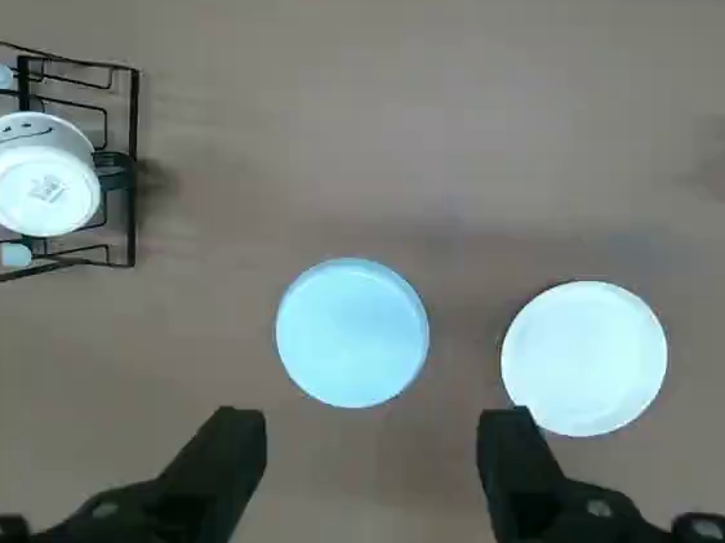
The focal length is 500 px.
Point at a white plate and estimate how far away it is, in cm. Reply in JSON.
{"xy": [585, 347], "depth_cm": 57.3}
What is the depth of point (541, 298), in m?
0.567
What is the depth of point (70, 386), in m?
0.631
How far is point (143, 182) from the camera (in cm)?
58.0
